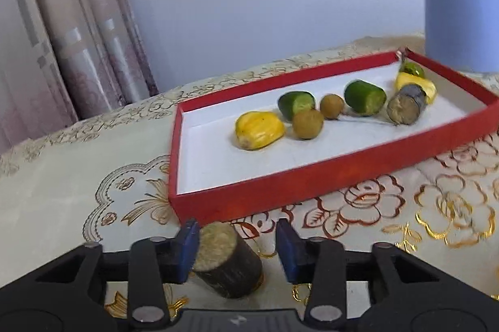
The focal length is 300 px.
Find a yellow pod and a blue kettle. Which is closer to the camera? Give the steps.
Yellow pod: pixel (256, 129), depth ≈ 27.9 cm
Blue kettle: pixel (468, 25), depth ≈ 31.4 cm
Depths: 27.9 < 31.4
Closer: yellow pod
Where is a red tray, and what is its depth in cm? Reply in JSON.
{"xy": [210, 173], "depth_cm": 27.5}
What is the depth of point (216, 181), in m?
0.261
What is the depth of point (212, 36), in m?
1.091
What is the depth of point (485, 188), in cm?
17.2
